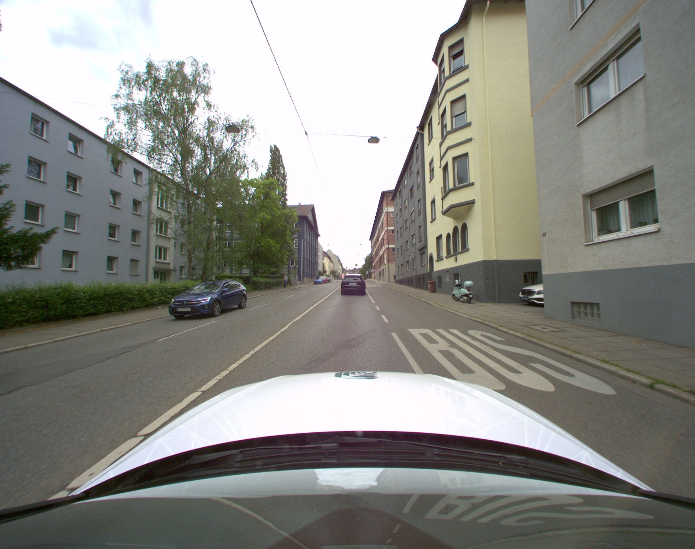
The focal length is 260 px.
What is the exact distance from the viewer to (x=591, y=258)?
6.86 metres

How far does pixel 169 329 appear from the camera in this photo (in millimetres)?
8375

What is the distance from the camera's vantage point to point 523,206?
13084mm

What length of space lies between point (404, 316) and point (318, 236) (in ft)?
211

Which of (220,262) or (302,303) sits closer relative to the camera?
(302,303)

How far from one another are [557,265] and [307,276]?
50595mm

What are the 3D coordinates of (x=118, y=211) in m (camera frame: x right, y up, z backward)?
(-19.75, 5.14, -21.98)

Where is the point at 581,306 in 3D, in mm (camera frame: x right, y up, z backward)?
(6458, -934, -7326)

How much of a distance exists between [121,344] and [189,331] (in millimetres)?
1558

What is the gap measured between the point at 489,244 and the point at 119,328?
15750mm

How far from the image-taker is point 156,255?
26198 mm

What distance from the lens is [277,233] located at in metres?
35.2

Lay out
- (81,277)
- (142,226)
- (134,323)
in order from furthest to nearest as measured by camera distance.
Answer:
1. (142,226)
2. (81,277)
3. (134,323)

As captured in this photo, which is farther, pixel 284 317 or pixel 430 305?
pixel 430 305

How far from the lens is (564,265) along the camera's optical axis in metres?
7.75

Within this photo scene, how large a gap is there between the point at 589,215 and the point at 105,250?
2948cm

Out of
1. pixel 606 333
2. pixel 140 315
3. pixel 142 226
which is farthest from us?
pixel 142 226

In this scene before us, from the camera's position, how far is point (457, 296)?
1390 centimetres

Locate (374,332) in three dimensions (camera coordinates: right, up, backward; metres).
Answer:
(0.60, -1.56, -6.92)

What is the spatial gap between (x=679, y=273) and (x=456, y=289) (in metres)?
9.28

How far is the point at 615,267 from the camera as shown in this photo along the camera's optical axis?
6281 millimetres

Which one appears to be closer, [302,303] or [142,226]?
[302,303]

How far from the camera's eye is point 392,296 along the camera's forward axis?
19659 mm
